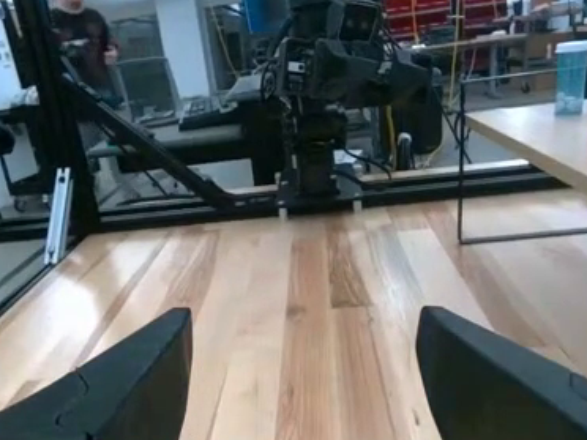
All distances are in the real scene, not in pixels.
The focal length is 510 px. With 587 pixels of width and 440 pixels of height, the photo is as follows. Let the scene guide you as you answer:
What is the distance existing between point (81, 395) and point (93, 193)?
77.4 centimetres

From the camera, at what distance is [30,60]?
69.6 centimetres

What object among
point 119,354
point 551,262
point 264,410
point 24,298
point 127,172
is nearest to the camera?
point 119,354

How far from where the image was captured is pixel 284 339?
1.456 feet

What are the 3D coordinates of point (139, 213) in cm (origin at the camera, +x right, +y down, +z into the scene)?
(-24.6, -1.0, 80.2)

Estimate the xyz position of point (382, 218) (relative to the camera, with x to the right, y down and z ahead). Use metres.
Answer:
(0.120, -0.001, 0.712)

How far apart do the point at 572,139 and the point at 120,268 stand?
50.9 cm

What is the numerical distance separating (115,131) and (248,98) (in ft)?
1.449

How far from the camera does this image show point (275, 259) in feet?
2.015

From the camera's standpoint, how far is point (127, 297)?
0.557 m

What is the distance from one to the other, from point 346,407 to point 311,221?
1.312ft

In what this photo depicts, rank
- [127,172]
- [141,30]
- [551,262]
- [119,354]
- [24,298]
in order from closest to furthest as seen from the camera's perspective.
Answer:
[119,354]
[551,262]
[24,298]
[127,172]
[141,30]

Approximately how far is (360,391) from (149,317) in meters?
0.242

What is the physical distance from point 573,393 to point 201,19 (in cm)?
445.0

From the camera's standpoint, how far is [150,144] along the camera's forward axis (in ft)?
2.520

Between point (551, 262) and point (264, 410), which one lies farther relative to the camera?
point (551, 262)

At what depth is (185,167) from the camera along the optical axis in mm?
778

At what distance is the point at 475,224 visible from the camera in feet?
2.128

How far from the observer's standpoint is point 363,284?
527mm

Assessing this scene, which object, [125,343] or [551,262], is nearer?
[125,343]

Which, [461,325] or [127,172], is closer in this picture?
[461,325]

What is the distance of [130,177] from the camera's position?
972mm

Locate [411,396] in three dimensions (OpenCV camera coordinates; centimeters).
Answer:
(8.1, 12.4, 35.7)
